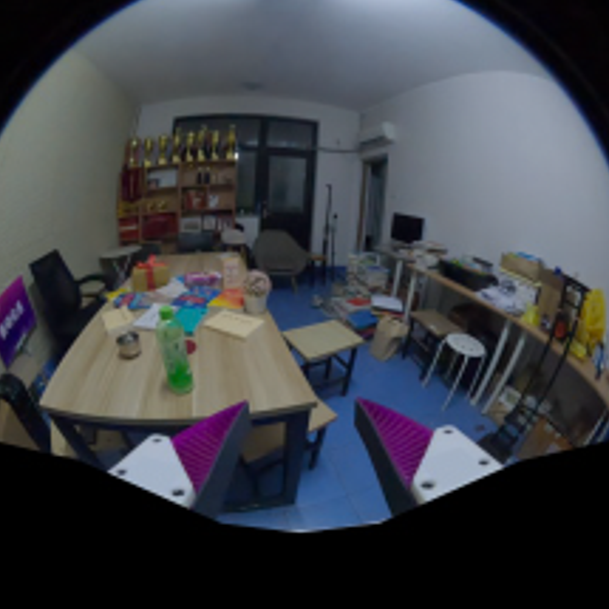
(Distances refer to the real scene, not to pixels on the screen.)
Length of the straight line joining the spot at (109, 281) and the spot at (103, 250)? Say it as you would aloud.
four feet
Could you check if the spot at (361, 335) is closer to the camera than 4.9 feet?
no
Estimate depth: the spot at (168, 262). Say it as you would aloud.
five feet
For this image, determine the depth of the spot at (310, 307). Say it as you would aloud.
nine feet
